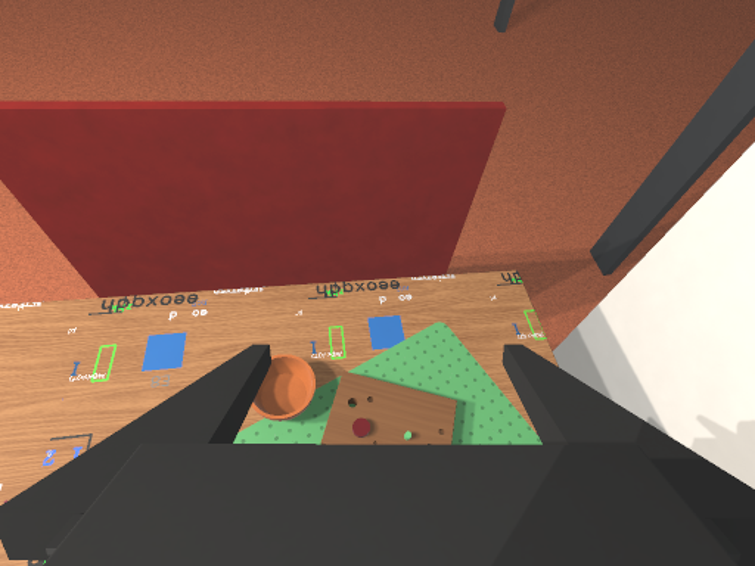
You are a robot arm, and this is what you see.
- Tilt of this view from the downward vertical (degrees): 36°
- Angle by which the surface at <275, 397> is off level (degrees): 0°
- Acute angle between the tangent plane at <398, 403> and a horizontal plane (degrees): 0°
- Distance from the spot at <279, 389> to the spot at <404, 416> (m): 0.15 meters
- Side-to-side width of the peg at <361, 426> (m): 0.02 meters
